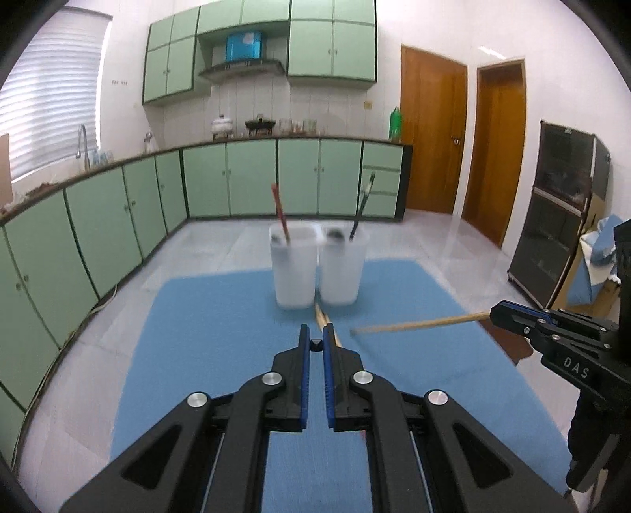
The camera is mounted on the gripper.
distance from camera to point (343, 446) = 0.20 m.
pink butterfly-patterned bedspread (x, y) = Not found.
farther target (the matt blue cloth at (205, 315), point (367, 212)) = Point (367, 212).
